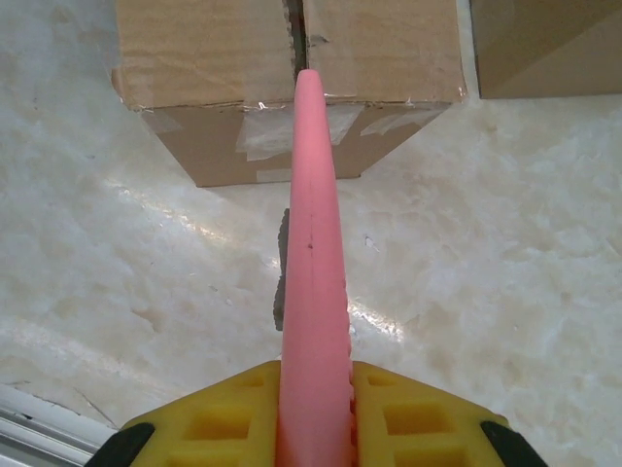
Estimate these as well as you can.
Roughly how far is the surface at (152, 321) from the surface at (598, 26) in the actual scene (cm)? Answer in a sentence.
A straight line from the surface at (152, 321) to the surface at (598, 26) would be 35.8 cm long.
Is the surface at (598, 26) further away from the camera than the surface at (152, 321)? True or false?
false
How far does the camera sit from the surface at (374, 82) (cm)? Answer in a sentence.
The picture puts the surface at (374, 82) at a depth of 15.3 cm.
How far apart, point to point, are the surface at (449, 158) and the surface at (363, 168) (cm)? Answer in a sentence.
The straight-line distance between the surface at (449, 158) and the surface at (363, 168) is 10.2 cm.
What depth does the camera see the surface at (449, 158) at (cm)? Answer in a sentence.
In this image, the depth of the surface at (449, 158) is roughly 33.5 cm.
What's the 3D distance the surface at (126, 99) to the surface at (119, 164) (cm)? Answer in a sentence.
Going straight from the surface at (126, 99) to the surface at (119, 164) covers 17.4 cm.
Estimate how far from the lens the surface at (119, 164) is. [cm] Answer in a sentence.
From the lens, the surface at (119, 164) is about 29.3 cm away.
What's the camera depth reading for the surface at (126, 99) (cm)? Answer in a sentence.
The range from the camera to the surface at (126, 99) is 13.8 cm.
